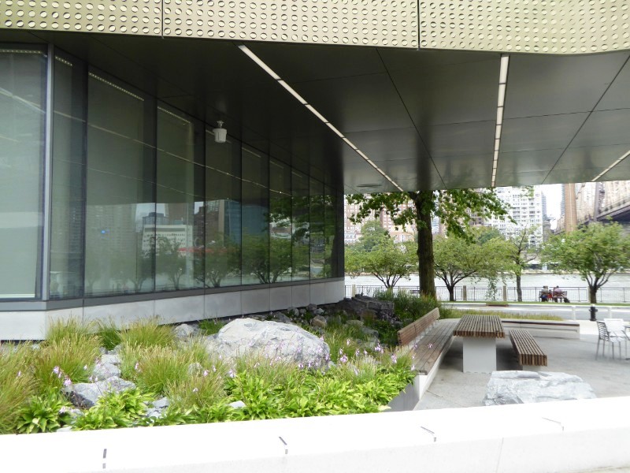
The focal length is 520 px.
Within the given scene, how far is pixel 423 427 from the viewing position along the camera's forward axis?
4133 millimetres

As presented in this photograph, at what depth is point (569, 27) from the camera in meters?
6.79

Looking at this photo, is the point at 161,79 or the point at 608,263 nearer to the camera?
the point at 161,79

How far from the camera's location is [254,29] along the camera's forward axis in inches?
263

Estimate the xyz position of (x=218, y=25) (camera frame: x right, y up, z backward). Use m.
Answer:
(-1.21, 2.65, -6.60)

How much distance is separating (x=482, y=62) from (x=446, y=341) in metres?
7.21

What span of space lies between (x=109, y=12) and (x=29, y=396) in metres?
4.57

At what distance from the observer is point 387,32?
6.80 meters

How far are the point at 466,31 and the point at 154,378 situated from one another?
565 cm

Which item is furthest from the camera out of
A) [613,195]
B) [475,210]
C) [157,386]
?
[613,195]

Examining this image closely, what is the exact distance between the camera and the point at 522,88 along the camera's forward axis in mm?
8570

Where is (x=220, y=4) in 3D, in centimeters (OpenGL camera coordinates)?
(-120, 293, -662)

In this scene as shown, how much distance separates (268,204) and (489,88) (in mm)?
7597

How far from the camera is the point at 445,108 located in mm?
9734

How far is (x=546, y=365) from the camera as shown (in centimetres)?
1020

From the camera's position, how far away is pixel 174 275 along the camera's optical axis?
10.3 m

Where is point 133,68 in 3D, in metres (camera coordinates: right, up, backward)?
(-2.90, 2.69, -8.38)

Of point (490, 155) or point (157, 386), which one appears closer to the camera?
point (157, 386)

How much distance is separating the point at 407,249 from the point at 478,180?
79.8 ft

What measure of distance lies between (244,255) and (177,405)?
854 cm

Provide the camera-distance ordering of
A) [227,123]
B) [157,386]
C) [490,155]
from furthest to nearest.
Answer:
[490,155] > [227,123] > [157,386]

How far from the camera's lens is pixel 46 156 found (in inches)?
289

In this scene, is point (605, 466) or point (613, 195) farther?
point (613, 195)
